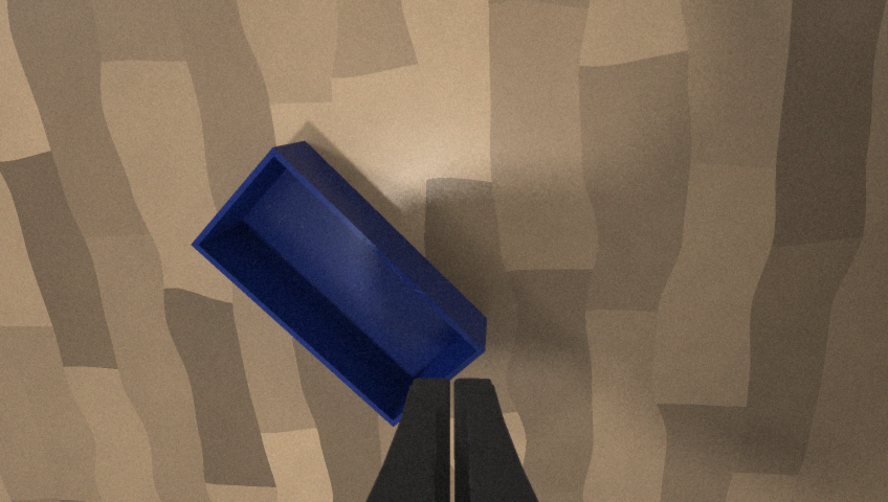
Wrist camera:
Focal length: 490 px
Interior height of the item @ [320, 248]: 1.9 cm
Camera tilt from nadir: 18°
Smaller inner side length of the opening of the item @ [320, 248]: 3.3 cm
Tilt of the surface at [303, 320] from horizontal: 90°
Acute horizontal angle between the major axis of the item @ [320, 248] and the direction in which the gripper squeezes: 45°
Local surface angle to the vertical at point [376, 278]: 90°
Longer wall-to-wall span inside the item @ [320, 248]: 7.1 cm
